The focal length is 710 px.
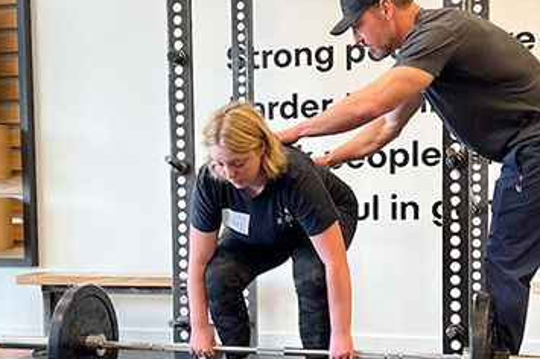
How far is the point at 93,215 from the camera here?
4.26 meters

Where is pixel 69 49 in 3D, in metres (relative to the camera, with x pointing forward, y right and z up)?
(4.26, -1.16, 0.76)

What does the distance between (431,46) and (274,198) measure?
646mm

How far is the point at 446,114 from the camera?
7.15ft

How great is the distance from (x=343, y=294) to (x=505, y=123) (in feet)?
2.32

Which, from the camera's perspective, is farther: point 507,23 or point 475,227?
point 507,23

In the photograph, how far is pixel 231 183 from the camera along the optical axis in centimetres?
212

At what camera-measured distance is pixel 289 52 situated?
382 cm

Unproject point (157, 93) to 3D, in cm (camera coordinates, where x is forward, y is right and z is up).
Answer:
(411, -63, 49)

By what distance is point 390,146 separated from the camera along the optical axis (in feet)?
12.0

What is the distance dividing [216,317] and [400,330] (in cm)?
162

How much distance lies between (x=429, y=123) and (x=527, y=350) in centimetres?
124

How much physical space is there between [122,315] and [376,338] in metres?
1.49

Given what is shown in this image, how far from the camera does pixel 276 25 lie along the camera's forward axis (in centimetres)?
384

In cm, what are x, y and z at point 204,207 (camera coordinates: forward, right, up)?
(224, -20, -9)

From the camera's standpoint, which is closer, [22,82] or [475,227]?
[475,227]

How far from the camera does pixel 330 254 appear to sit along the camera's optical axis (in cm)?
205

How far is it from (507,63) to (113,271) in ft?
9.29

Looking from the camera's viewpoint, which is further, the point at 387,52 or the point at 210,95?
the point at 210,95

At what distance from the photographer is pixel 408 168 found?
11.9 feet

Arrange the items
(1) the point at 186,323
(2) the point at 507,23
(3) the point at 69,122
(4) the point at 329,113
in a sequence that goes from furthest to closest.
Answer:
(3) the point at 69,122 > (2) the point at 507,23 > (1) the point at 186,323 > (4) the point at 329,113

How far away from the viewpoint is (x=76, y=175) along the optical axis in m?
4.28

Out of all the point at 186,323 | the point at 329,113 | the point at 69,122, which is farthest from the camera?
the point at 69,122
